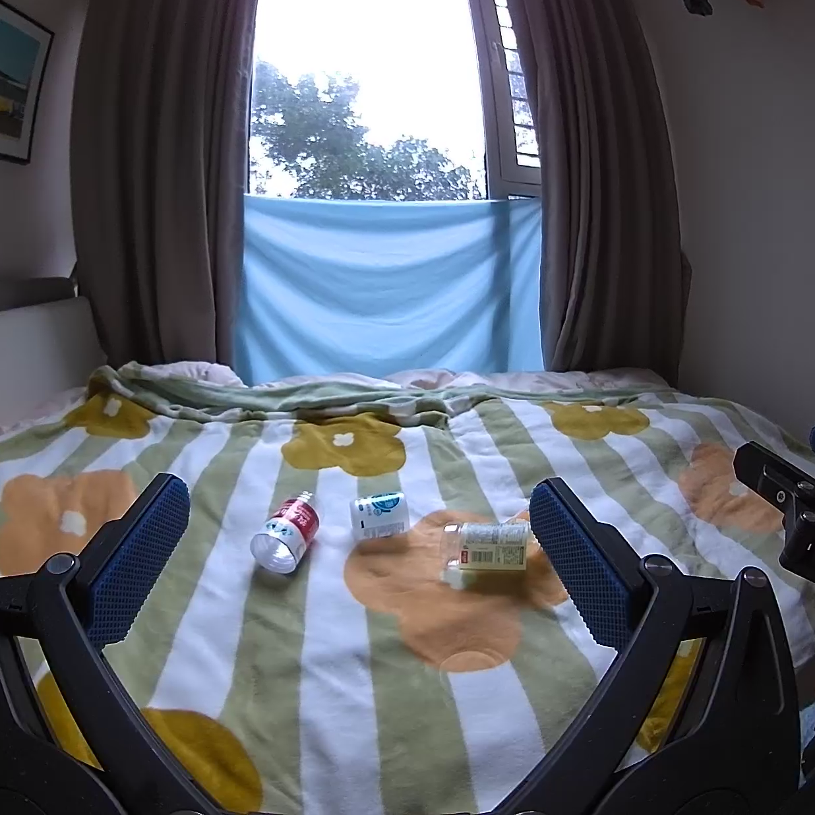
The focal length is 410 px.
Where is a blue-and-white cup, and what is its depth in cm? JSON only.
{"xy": [378, 515], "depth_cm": 53.7}
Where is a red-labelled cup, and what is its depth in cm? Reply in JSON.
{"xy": [289, 533], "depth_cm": 49.2}
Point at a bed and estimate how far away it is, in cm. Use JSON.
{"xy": [335, 651], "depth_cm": 35.4}
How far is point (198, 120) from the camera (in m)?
1.100
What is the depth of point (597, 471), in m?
0.629
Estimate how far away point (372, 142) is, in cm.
137.6
